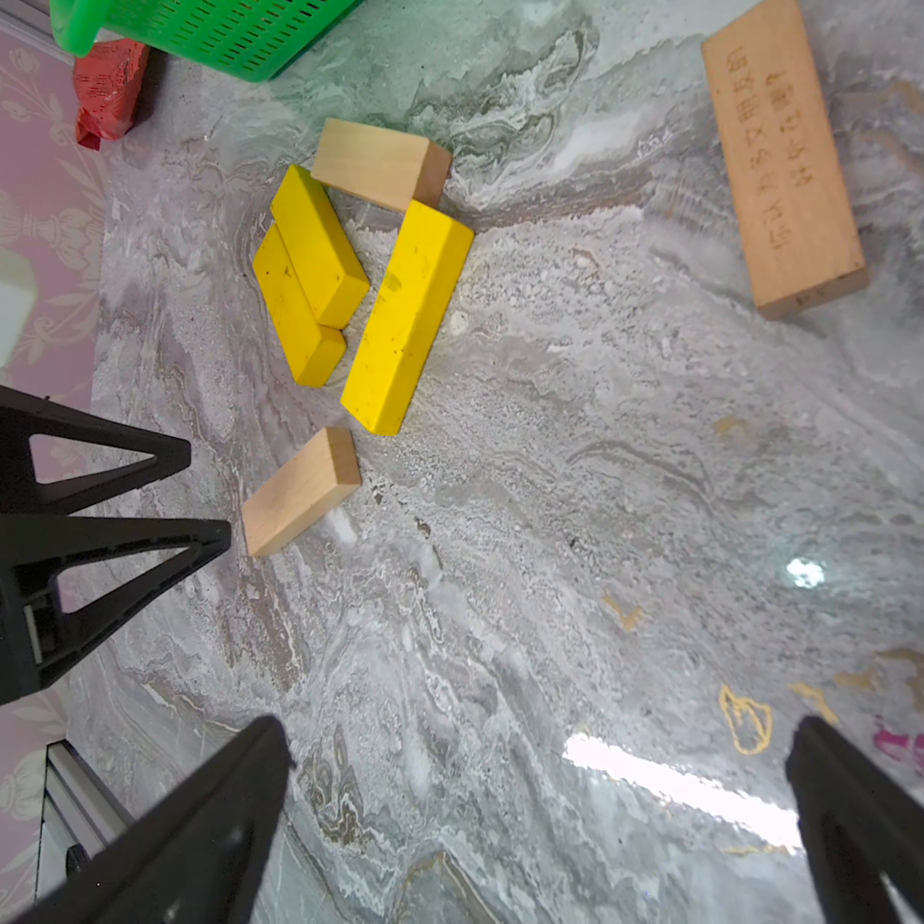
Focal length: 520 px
Prompt: How much does the wrist need to advance for the fingertips to be even with the slanted yellow block @ <328, 267> (centimeters)? Format: JSON
Response: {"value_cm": 20.3}

Prompt: which direction should the robot hand go, and how much, to face the wood block @ <801, 239> straight on
Answer in centimeters. Format: JSON Count left and up as positive.
Response: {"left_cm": -6.4, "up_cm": 7.5}

Prompt: How far should the hand move laterally to line up with the slanted yellow block @ <328, 267> (centimeters)? Format: JSON Use signs: + is left.
Response: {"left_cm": 10.2}

Prompt: teleop check: sideways distance from claw to the longer-looking yellow block @ <431, 248> (centimeters)? Format: JSON Positive means left.
Response: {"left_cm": 4.2}

Prompt: left or right for the wooden stem block @ <318, 476>
Format: JSON
Response: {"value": "left"}

